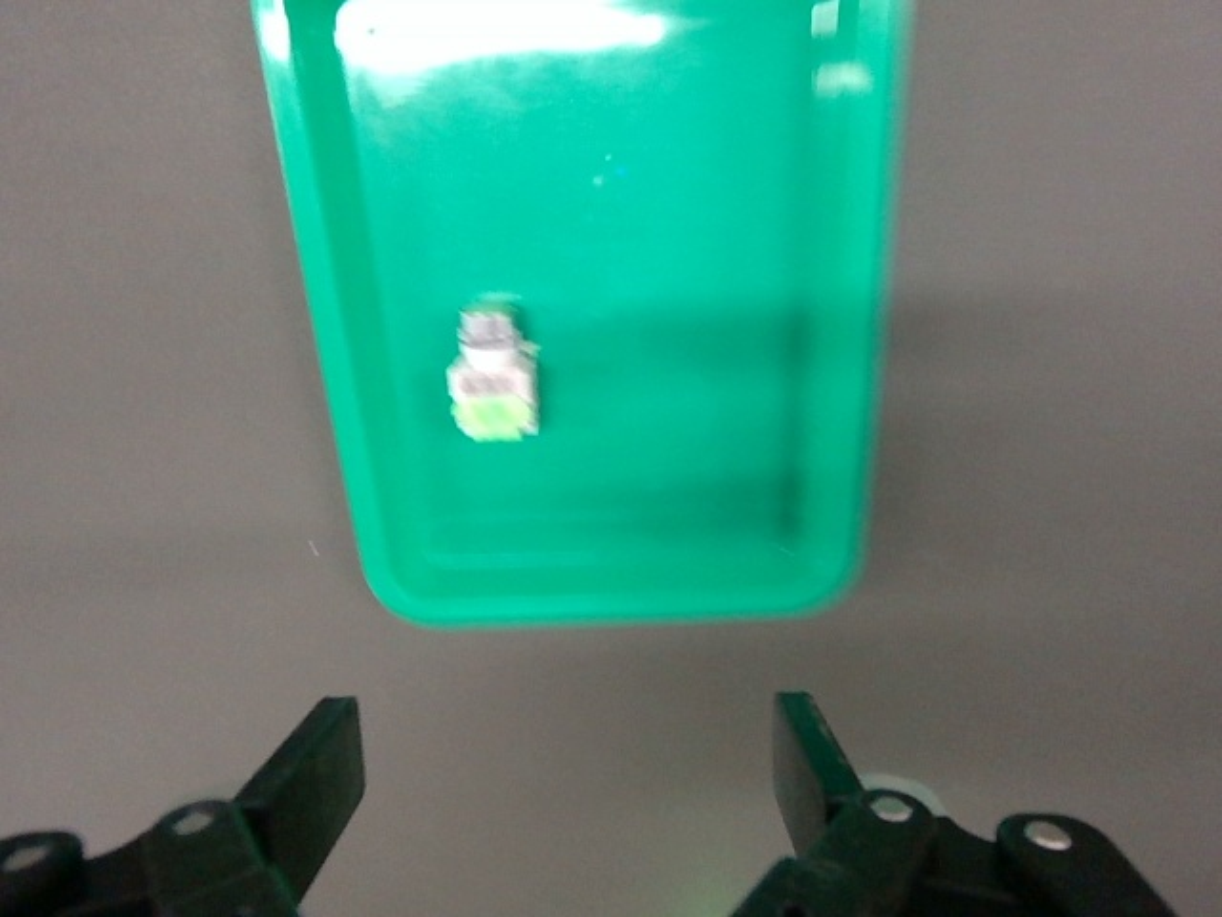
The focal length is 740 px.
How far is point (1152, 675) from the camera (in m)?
0.453
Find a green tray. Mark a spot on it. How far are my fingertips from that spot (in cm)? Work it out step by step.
Where the fingertips would meet: at (570, 746), depth ~ 16.4 cm
Green tray: at (663, 172), depth ~ 34.4 cm
Forward = object depth - fingertip depth = 34.4 - 16.4 = 18.0 cm
Right of the fingertips ~ 3.2 cm
Down from the fingertips ~ -19.9 cm
Distance = sqrt(forward**2 + right**2 + down**2) = sqrt(18.0**2 + 3.2**2 + (-19.9)**2) = 27.0 cm
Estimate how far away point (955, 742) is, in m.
0.475
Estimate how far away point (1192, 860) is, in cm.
51.3
